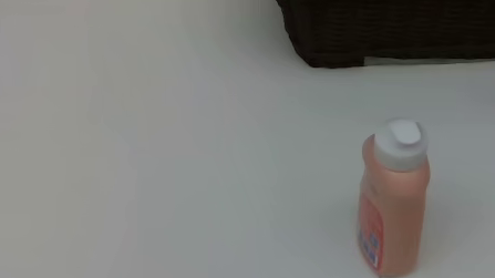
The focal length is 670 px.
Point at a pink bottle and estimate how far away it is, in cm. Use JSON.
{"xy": [395, 179], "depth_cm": 35.0}
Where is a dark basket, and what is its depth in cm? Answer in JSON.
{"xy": [356, 2], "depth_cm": 47.2}
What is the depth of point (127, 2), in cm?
57.0
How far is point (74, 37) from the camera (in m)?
0.545
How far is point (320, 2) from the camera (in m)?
0.469
